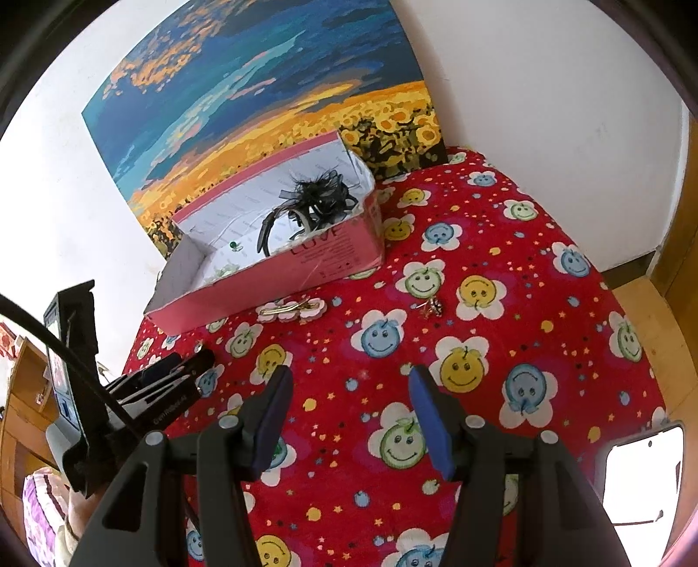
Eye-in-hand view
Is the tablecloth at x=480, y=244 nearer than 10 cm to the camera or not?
no
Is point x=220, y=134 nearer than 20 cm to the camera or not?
no
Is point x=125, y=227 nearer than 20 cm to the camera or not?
no
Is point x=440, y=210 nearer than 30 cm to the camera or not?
yes
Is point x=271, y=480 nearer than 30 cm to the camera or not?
yes
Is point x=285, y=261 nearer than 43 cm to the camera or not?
yes
